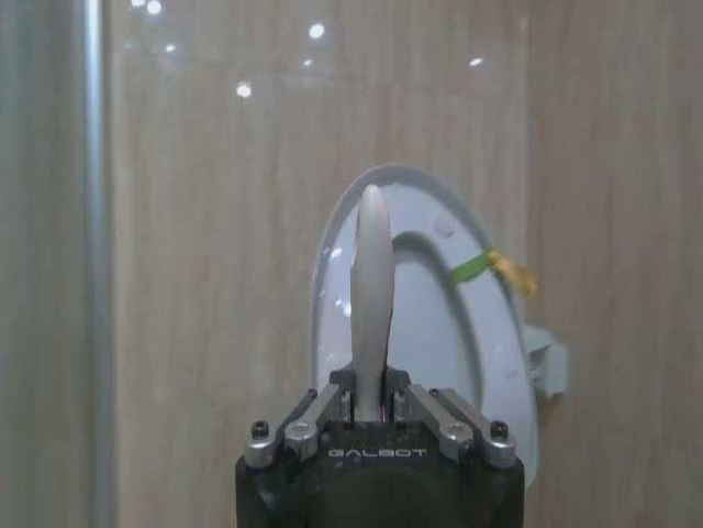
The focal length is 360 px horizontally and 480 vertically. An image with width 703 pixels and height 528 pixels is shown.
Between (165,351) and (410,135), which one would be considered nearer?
(165,351)

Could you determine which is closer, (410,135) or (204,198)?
(204,198)

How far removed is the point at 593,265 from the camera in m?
0.841

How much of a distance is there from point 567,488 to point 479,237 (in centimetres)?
60.6

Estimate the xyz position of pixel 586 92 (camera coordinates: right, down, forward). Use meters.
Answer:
(0.571, -0.324, 0.865)

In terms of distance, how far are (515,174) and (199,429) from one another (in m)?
1.000

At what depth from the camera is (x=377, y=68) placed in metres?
0.947

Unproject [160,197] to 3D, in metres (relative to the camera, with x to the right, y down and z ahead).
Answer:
(-0.459, -0.127, 0.844)

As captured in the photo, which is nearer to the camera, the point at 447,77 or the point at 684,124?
the point at 684,124

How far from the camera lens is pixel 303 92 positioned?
0.904m

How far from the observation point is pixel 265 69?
880mm

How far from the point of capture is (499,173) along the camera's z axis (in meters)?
1.034

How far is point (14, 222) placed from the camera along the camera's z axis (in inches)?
25.20

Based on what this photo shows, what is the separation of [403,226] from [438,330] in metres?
0.164

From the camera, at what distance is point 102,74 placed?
0.784 m

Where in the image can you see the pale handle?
[370, 303]

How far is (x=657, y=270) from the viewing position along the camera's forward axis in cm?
70.4

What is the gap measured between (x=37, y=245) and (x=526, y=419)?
3.043 feet
